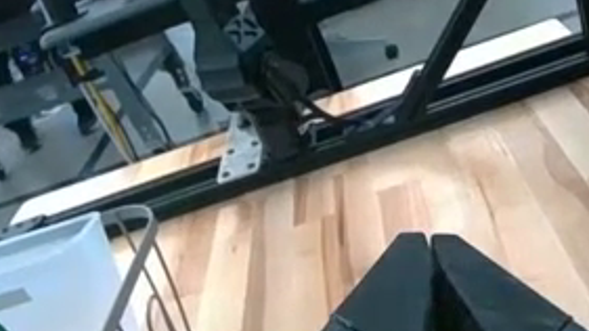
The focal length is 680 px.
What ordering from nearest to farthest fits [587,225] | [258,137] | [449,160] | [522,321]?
[522,321]
[587,225]
[449,160]
[258,137]

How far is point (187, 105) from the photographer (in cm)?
321.2

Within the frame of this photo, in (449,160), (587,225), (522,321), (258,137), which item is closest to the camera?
(522,321)

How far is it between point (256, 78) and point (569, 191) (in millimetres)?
327

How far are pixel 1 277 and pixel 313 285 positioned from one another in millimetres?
238

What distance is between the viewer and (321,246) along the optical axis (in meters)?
0.63

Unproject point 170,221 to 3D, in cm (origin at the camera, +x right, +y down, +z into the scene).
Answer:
(-13.4, 6.1, 77.7)

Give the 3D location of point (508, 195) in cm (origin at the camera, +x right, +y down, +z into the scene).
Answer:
(18.8, 2.7, 58.0)

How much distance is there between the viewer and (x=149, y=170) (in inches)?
35.12

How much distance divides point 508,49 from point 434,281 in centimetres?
74.3

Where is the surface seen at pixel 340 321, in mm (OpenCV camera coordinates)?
(5, 17, 74)

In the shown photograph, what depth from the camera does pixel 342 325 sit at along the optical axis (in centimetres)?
7.2

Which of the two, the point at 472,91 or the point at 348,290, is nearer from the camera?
the point at 348,290

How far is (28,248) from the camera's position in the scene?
489 millimetres

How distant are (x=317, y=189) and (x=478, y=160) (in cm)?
17.1

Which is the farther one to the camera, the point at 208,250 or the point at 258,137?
the point at 258,137

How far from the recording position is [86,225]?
1.633 ft

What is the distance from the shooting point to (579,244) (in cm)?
49.8

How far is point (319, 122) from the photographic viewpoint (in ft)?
2.52

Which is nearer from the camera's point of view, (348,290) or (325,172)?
(348,290)

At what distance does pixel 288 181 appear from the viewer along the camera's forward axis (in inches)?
29.71

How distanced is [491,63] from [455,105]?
8.4cm

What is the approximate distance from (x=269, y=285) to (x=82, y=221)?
179 millimetres
